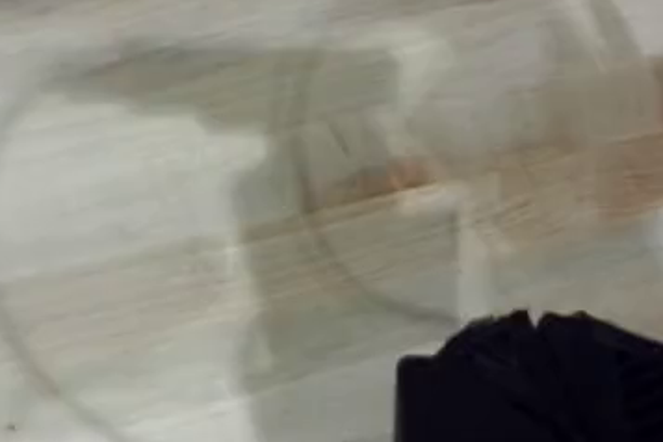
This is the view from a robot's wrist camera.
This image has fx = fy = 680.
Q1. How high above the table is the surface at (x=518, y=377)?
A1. Approximately 25.8 cm.

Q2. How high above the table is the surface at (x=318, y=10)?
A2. Approximately 0.0 cm.

